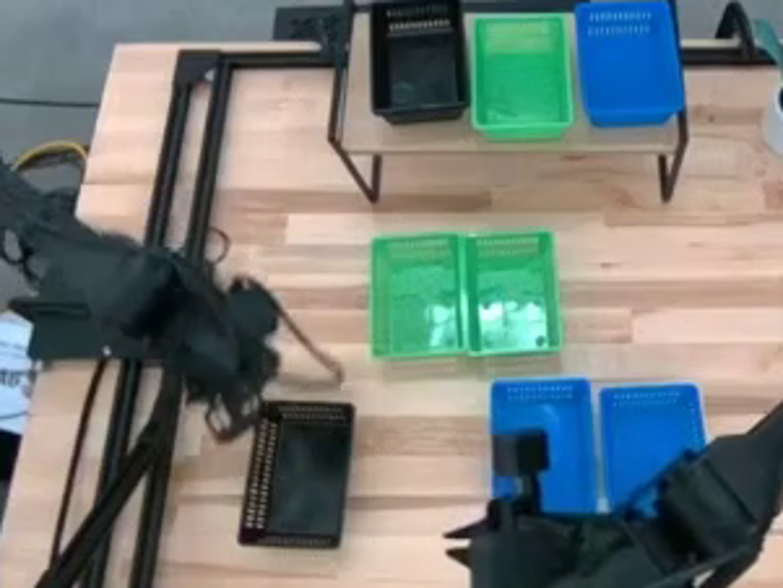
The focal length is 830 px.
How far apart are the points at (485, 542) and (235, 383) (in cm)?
25.9
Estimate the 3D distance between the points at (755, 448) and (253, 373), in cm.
42.1
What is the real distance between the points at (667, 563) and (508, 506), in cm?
14.6
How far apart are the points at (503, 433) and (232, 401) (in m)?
0.296
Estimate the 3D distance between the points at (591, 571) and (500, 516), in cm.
13.3
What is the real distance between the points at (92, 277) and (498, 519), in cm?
37.3
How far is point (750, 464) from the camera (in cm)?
55.8
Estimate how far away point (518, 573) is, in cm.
57.6
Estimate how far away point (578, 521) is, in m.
0.614
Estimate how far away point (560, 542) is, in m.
0.599
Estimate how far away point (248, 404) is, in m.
0.784
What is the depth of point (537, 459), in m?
0.649
